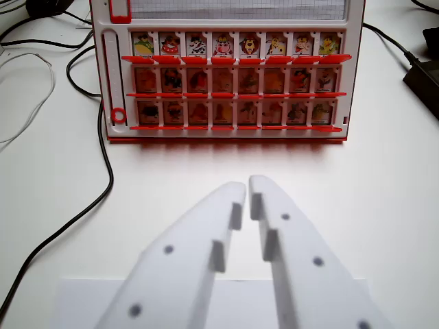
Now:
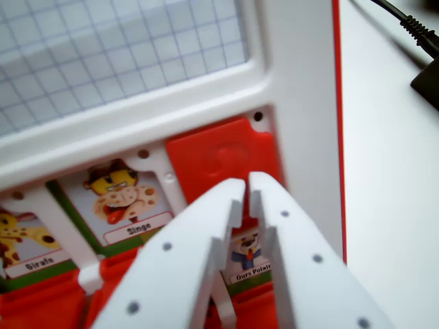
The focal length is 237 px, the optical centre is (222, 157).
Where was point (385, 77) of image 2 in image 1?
[392, 75]
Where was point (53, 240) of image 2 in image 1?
[281, 49]
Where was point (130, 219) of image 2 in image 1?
[299, 52]
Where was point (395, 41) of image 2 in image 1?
[403, 64]
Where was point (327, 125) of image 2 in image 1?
[357, 39]
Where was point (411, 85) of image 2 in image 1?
[403, 80]
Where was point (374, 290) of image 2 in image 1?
[360, 135]
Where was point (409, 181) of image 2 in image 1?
[388, 110]
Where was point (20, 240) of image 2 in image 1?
[275, 46]
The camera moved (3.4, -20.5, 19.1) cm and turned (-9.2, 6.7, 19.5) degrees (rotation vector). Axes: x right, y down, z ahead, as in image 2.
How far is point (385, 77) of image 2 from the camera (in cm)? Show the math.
In image 1: (392, 75)
Lens distortion: small
Without the rotation = (392, 75) rotated by (9.2, -6.7, -19.5) degrees = (323, -13)
Shift in y = -13 - 77 = -90 px
Pixels from centre = -13 - 157 = -170 px
Depth = (focal length · move down - pixels from centre · move ahead) / shift = (237 · (-20.5) - (-170) · 19.1) / (-90) = (-4858.5 - (-3247)) / (-90) = -1611.5 / (-90) = 17.9 cm
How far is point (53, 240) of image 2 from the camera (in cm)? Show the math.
In image 1: (281, 49)
Lens distortion: small
Without the rotation = (281, 49) rotated by (9.2, -6.7, -19.5) degrees = (208, -9)
Shift in y = -9 - 240 = -249 px
Pixels from centre = -9 - 157 = -166 px
Depth = (focal length · move down - pixels from centre · move ahead) / shift = (237 · (-20.5) - (-166) · 19.1) / (-249) = (-4858.5 - (-3170.6)) / (-249) = -1687.9 / (-249) = 6.8 cm
